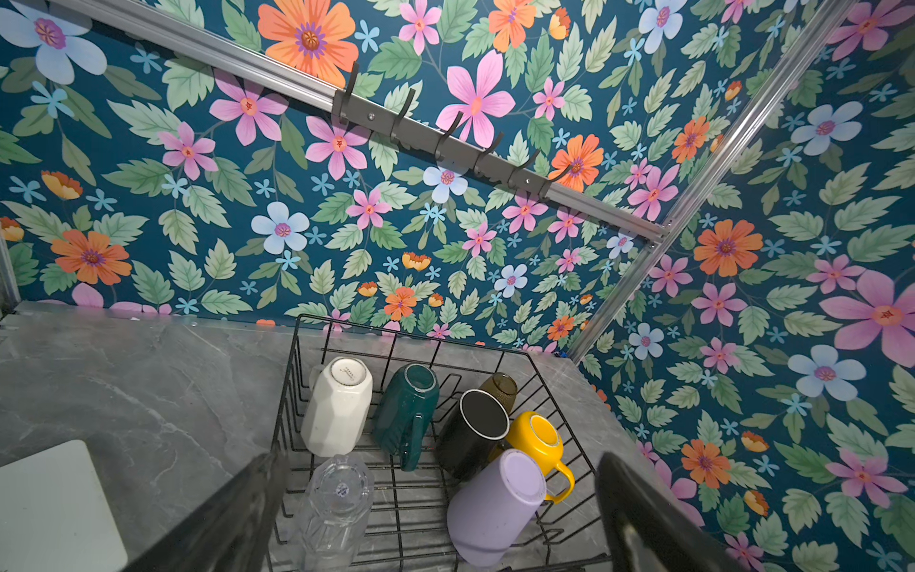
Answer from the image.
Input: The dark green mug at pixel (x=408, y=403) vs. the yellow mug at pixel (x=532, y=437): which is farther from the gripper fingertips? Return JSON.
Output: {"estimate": "yellow mug"}
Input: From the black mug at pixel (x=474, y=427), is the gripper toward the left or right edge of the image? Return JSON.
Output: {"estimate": "left"}
